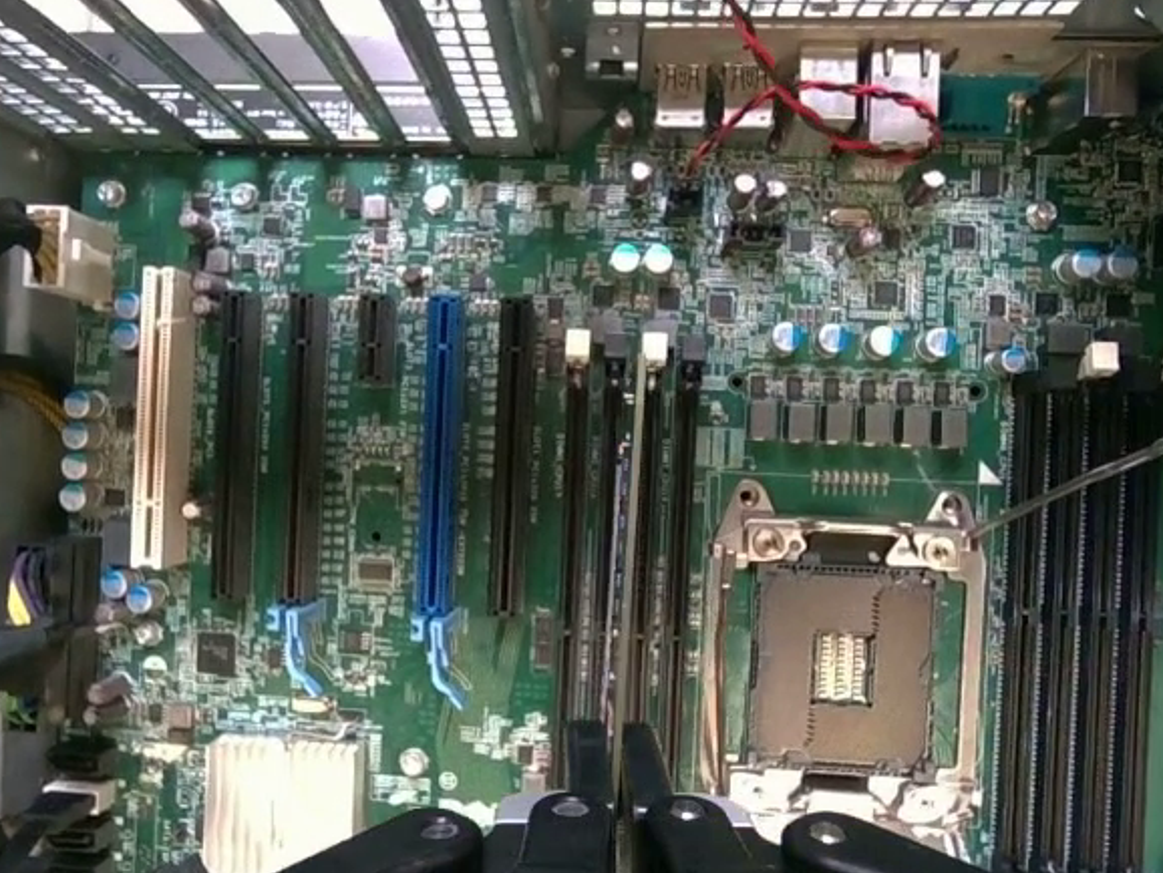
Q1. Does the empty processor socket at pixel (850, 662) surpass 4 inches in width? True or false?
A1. false

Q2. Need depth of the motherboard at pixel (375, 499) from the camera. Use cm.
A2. ~23.4 centimetres

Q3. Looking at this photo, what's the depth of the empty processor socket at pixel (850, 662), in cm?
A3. ~22.4 centimetres

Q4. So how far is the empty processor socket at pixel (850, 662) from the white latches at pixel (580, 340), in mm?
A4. ~119 millimetres

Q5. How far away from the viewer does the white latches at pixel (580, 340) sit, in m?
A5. ~0.211 metres

